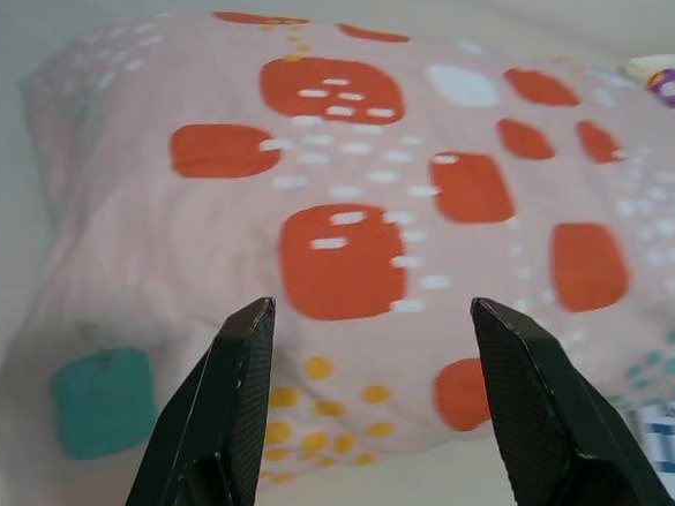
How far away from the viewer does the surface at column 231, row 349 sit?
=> Seen from the camera, the surface at column 231, row 349 lies at a depth of 9 centimeters.
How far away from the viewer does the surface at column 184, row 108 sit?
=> Seen from the camera, the surface at column 184, row 108 lies at a depth of 28 centimeters.
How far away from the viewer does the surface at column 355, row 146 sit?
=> Seen from the camera, the surface at column 355, row 146 lies at a depth of 29 centimeters.
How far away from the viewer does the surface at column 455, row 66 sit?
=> Seen from the camera, the surface at column 455, row 66 lies at a depth of 36 centimeters.
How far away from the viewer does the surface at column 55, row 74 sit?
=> Seen from the camera, the surface at column 55, row 74 lies at a depth of 39 centimeters.
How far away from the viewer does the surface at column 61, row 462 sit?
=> Seen from the camera, the surface at column 61, row 462 lies at a depth of 23 centimeters.
